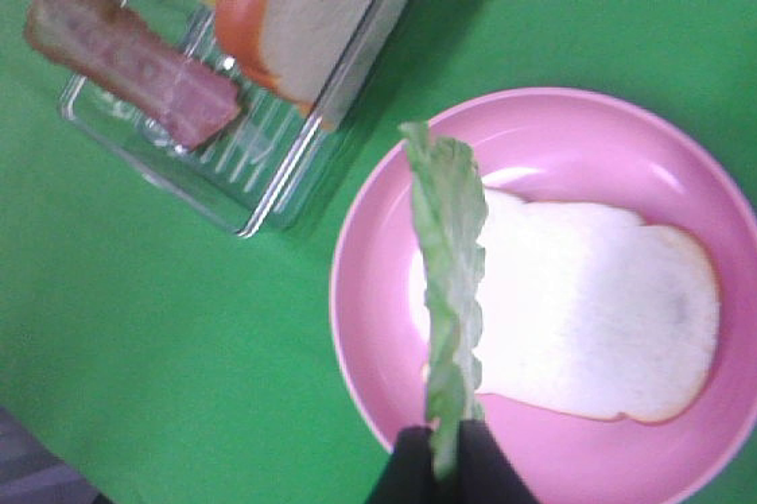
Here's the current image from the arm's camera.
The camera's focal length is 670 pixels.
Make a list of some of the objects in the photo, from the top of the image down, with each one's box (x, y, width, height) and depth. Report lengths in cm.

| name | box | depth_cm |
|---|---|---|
| bacon slice | [24, 0, 216, 148] | 35.8 |
| clear plastic container | [61, 0, 346, 237] | 38.4 |
| white bread slice | [216, 0, 189, 125] | 27.4 |
| white bread slice | [475, 190, 244, 232] | 31.4 |

